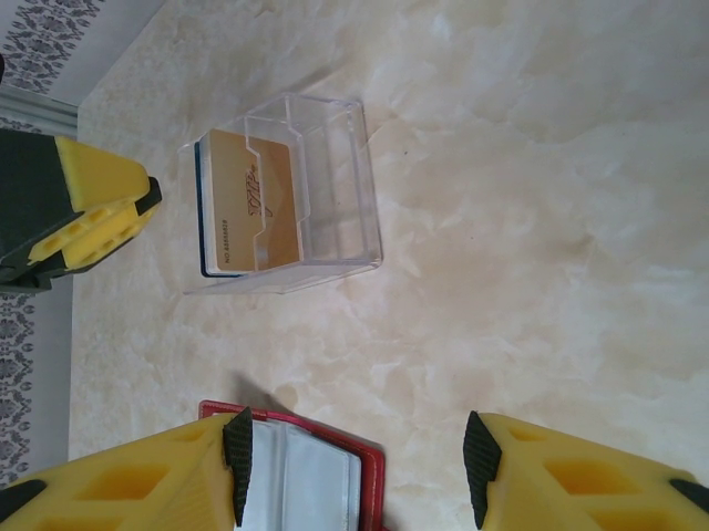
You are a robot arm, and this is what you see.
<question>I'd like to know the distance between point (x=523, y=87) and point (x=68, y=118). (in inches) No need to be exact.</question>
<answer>32</answer>
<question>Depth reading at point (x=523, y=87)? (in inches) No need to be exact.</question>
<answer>8</answer>
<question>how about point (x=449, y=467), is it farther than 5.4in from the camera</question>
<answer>yes</answer>
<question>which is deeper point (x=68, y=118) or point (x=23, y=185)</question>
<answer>point (x=68, y=118)</answer>
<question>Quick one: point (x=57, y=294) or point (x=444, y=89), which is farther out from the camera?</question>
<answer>point (x=57, y=294)</answer>
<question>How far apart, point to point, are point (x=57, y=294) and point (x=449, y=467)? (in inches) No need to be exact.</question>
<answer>29</answer>
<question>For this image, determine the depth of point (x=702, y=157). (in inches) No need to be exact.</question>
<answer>6</answer>
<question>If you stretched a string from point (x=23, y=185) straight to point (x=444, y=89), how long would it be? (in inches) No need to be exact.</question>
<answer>8</answer>
